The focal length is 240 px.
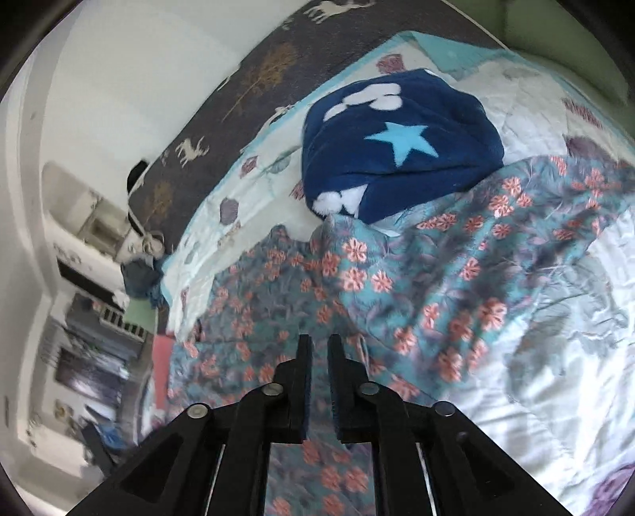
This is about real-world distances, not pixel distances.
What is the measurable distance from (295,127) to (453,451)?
0.754 meters

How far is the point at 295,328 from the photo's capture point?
0.222 meters

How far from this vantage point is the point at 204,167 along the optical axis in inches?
37.21

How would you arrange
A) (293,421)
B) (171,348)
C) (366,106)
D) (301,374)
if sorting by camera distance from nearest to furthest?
(293,421)
(301,374)
(366,106)
(171,348)

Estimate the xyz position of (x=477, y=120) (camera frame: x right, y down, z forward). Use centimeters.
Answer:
(12.6, -12.8, 13.4)

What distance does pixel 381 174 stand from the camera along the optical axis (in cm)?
18.8

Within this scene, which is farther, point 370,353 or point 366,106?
point 366,106

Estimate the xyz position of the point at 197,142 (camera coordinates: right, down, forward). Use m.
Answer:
(-0.588, -0.663, 0.941)

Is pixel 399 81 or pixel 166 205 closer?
pixel 399 81

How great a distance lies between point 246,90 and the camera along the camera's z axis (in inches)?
29.64

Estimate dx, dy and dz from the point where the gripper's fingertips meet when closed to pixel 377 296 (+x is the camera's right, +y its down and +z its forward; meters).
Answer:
(0.038, -0.025, 0.031)

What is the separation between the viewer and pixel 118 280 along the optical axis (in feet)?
7.077

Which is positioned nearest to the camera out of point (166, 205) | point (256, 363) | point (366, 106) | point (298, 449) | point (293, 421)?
point (293, 421)

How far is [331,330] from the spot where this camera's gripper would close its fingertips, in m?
0.063

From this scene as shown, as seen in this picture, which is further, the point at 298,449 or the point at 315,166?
the point at 315,166

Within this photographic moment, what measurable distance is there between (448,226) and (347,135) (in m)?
0.110

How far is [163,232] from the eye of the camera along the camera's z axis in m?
1.184

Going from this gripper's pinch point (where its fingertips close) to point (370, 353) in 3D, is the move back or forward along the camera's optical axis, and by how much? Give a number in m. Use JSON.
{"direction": "forward", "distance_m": 0.024}

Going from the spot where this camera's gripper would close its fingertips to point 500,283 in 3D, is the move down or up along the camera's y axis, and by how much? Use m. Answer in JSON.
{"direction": "up", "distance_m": 0.034}

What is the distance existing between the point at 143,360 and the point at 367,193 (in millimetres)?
4206

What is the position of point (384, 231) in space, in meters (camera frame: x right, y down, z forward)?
(0.058, -0.043, 0.210)

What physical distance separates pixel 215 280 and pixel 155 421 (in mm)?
648

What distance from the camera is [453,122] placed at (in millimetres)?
144

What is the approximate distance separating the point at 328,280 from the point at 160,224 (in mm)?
1394

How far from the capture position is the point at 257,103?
2.432 feet

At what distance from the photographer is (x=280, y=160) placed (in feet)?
2.057

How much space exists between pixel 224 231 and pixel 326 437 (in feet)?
2.400
